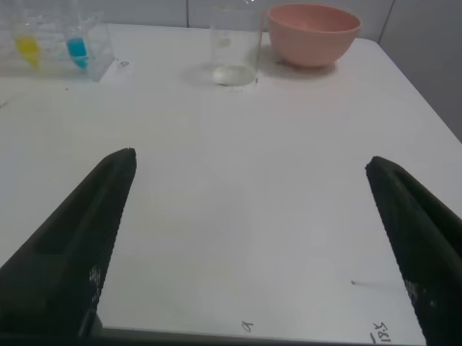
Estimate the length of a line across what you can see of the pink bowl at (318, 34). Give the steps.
Physical size ≈ 12.9 cm
Edge pixels: (269, 35), (356, 35)
Apparent size = 356 - 269 = 87 px
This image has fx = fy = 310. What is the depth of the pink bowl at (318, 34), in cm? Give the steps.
Depth = focal length * physical size / apparent size = 310 * 12.9 / 87 = 46.0 cm
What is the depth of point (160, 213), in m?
0.28
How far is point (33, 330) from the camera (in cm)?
6.2
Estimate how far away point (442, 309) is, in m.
0.08
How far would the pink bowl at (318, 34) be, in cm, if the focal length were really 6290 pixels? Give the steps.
Depth = focal length * physical size / apparent size = 6290 * 12.9 / 87 = 932.7 cm
